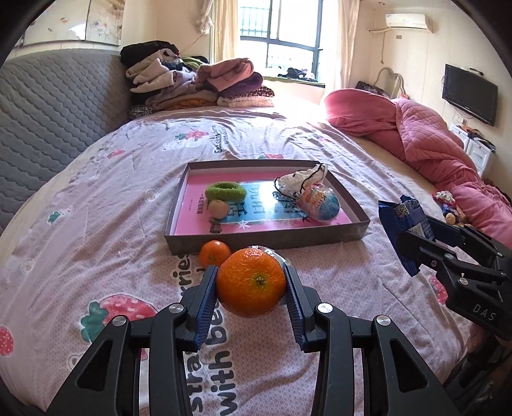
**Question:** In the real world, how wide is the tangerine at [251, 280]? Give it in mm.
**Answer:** About 37mm, judging by the image.

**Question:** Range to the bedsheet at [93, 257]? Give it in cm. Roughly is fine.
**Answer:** The bedsheet at [93, 257] sits about 23cm away.

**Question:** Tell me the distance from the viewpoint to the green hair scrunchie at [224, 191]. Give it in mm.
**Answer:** About 301mm.

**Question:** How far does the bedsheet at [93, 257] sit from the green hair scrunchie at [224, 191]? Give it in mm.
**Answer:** They're about 238mm apart.

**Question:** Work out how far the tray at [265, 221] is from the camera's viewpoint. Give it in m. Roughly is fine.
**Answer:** 0.31m from the camera.

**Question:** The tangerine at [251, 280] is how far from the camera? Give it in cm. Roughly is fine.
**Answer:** Looks like 10cm.

